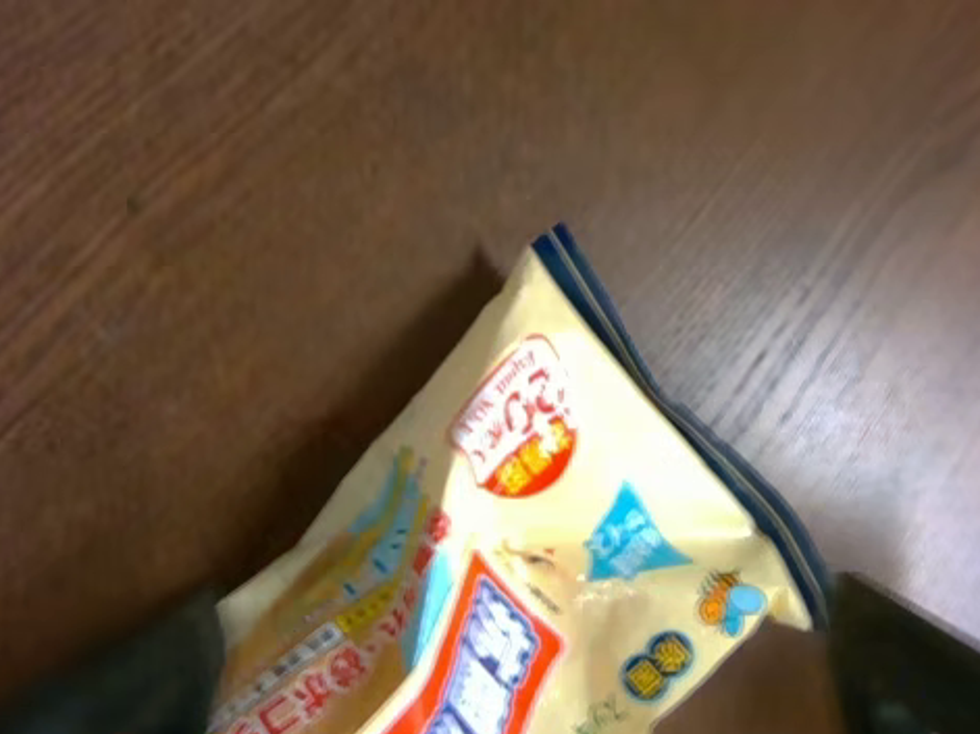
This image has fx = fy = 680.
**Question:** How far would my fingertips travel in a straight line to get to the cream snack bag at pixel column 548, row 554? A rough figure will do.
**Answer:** ~0.08 m.

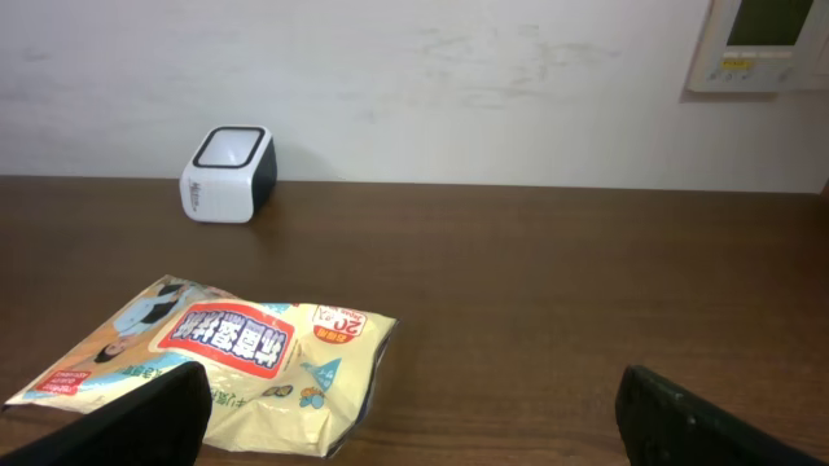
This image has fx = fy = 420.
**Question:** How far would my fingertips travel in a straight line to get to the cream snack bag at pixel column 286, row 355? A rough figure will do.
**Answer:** ~0.22 m.

